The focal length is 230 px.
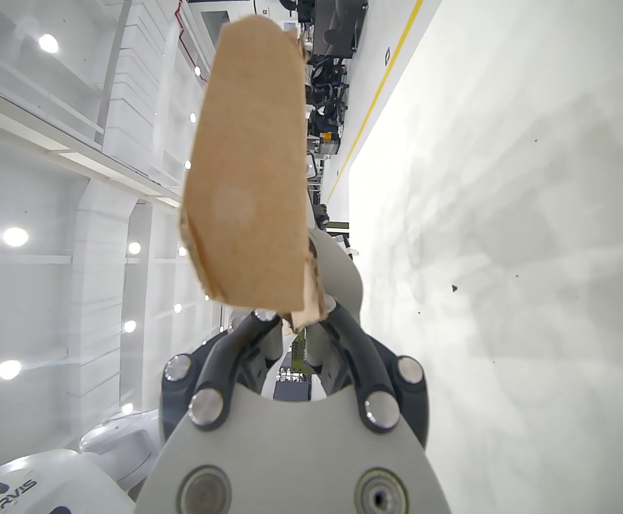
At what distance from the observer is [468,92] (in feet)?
0.698

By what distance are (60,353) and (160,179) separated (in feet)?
11.363

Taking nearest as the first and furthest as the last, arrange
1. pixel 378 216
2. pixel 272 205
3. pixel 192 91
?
pixel 272 205
pixel 378 216
pixel 192 91

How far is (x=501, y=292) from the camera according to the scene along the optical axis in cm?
17.9

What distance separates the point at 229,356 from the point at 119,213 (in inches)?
218.06

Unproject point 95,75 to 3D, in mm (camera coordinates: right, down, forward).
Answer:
(-3609, -2920, 3638)

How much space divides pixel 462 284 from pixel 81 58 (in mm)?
5819

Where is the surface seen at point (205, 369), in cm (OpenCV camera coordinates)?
(-3.0, 3.7, 6.7)

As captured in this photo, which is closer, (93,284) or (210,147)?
(210,147)

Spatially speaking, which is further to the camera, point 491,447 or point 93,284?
point 93,284

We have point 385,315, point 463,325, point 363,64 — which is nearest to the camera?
point 463,325

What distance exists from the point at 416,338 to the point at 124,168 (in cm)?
494.6

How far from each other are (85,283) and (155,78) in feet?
13.357

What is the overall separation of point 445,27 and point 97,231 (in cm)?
525.3

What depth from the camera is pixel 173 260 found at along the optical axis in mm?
5327

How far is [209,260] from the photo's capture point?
2.38 inches

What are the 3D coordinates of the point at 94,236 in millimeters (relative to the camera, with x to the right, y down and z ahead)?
(-3635, -149, 3820)

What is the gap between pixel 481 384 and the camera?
0.639 feet

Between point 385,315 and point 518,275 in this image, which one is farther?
point 385,315

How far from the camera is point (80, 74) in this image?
3.397 metres

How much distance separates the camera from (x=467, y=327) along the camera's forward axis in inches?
8.53

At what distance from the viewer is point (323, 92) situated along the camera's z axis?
2.737 metres

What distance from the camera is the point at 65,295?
355.1 centimetres
